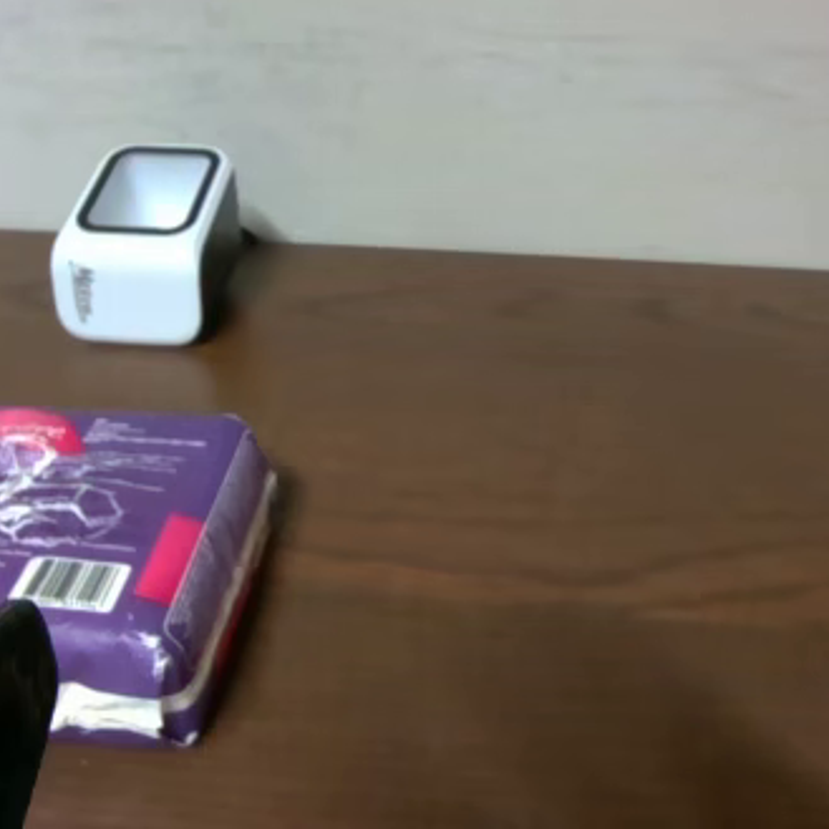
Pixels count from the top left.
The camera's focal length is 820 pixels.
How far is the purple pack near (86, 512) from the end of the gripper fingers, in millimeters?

210 millimetres

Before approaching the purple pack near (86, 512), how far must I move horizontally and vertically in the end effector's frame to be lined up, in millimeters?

left: 121 millimetres, down: 82 millimetres

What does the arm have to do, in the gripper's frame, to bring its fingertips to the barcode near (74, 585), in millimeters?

left: 113 millimetres, down: 87 millimetres, forward: 121 millimetres

